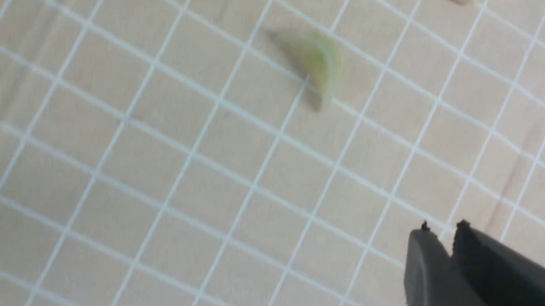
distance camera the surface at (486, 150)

31.3 cm

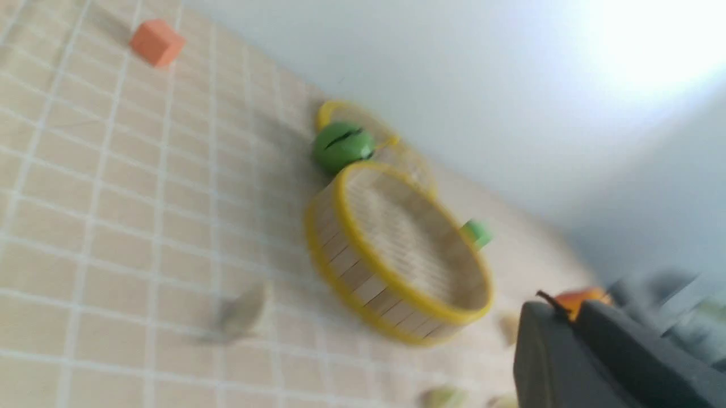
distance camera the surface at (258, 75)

68.2 cm

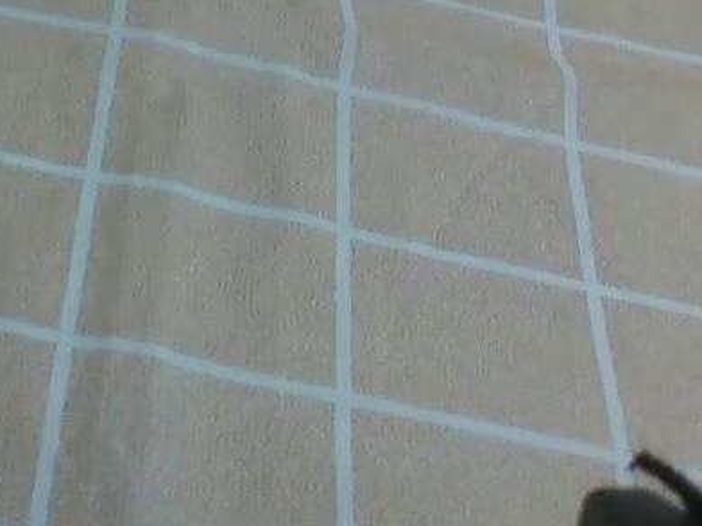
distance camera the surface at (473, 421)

28.3 cm

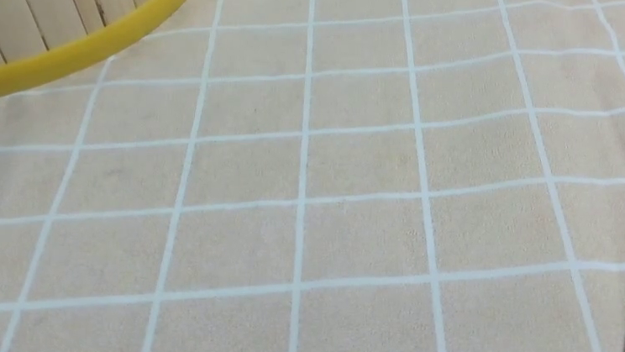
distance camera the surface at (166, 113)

34.6 cm

